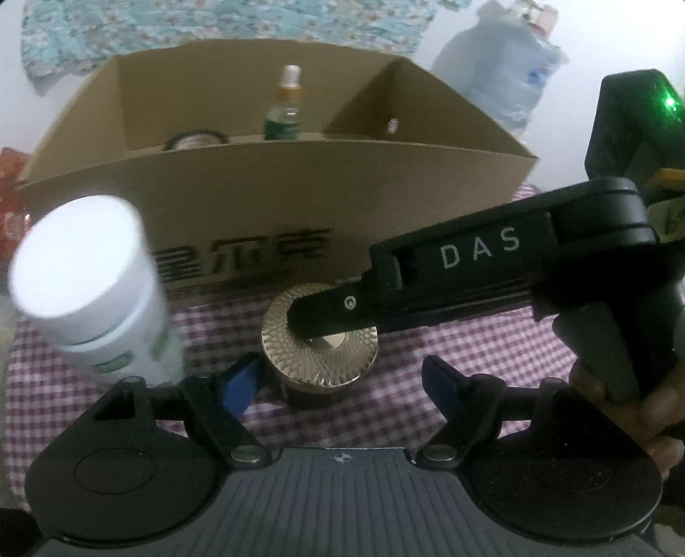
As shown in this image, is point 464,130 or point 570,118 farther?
point 570,118

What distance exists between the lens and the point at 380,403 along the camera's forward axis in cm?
17.8

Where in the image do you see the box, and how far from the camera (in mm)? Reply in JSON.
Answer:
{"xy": [343, 193], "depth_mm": 158}

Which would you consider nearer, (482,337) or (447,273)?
(447,273)

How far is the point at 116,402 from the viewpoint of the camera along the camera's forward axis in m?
0.07

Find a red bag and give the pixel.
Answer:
(6, 206)

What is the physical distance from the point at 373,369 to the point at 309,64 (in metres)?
0.29

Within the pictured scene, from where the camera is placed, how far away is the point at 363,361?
12.5 cm

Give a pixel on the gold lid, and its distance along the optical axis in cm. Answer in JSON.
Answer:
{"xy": [300, 362], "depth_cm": 12.1}

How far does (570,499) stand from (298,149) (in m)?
0.14

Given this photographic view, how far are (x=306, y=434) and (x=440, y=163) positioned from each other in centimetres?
16.2

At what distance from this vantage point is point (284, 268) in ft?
0.63

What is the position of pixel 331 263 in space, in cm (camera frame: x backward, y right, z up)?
(-20.7, -0.7, 0.9)

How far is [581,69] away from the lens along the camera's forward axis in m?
0.92

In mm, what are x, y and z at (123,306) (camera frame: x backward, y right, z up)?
(-81, -66, -8)

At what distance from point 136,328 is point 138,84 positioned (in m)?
0.26

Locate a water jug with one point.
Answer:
(499, 76)

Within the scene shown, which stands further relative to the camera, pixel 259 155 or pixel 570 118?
pixel 570 118

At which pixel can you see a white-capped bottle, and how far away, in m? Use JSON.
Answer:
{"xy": [84, 275], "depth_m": 0.073}

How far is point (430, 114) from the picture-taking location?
280 millimetres

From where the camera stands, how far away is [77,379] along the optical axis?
0.451ft

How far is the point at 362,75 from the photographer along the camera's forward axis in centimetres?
30.1
